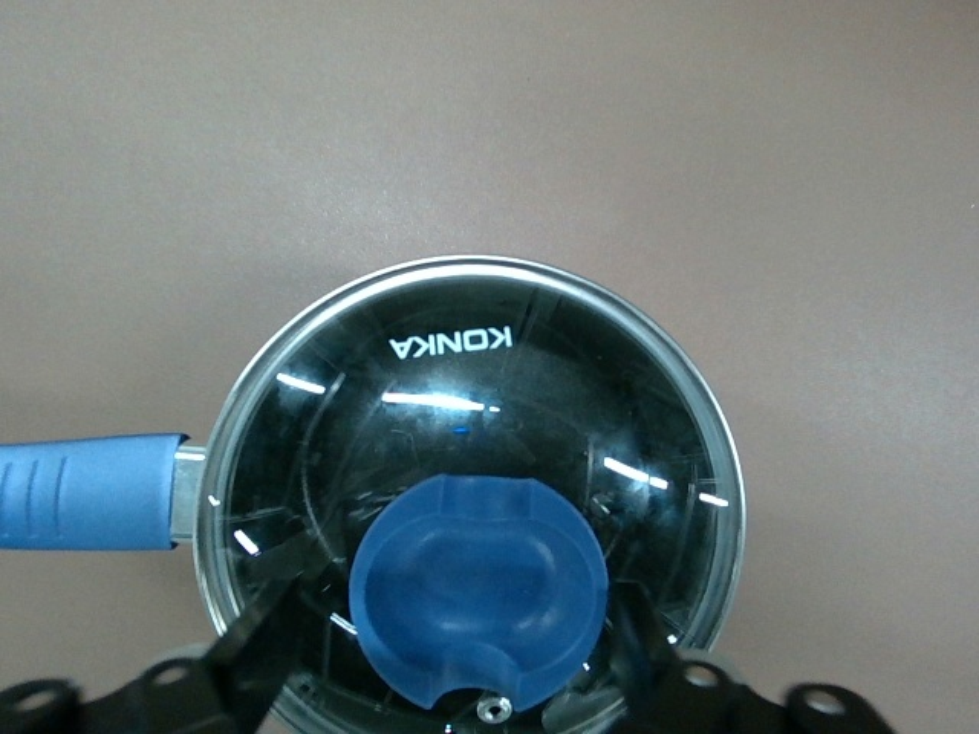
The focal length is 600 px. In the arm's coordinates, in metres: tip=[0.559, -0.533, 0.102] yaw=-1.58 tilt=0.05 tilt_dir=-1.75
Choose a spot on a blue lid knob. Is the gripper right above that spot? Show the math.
Blue lid knob: at (479, 589)
Spot straight below the gripper: (457, 597)
Gap right in the image ≈ 0.006 m
Gap up in the image ≈ 0.015 m
Image right, in the arm's axes = (cos(yaw), sin(yaw)) = (cos(-1.58), sin(-1.58)) = (-0.009, -1.000)
Image up, in the arm's axes = (-sin(yaw), cos(yaw)) = (1.000, -0.009)
Move = gap right × image right + gap up × image up = 0.006 × (-0.009, -1.000) + 0.015 × (1.000, -0.009) = (0.015, -0.006) m
New position = tip + move = (0.559, -0.533) + (0.015, -0.006) = (0.574, -0.539) m
Length of the move = √(0.015² + (-0.006)²) = 0.016 m
Lined up (within 0.02 m)? 0.016 < 0.02, so yes
